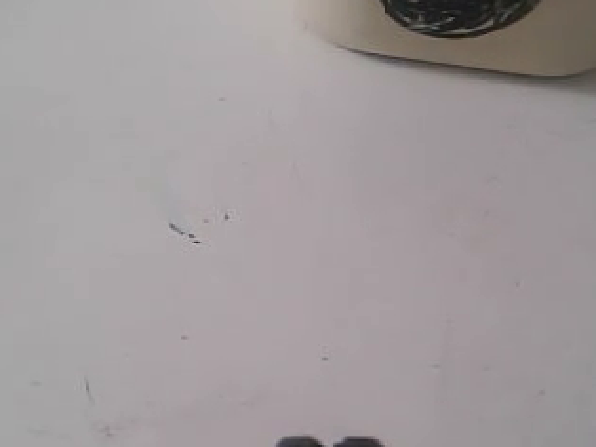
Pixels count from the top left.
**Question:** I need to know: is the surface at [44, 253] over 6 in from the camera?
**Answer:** yes

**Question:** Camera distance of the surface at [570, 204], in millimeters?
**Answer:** Somewhere near 280 mm.

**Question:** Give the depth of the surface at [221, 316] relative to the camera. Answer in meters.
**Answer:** Depth: 0.248 m.

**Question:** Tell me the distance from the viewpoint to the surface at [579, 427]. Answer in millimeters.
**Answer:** Looks like 228 mm.

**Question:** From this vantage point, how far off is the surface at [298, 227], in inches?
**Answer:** It's roughly 10.6 in from the lens.

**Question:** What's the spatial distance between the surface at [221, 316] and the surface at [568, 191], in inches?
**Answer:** Estimated: 4.5 in.

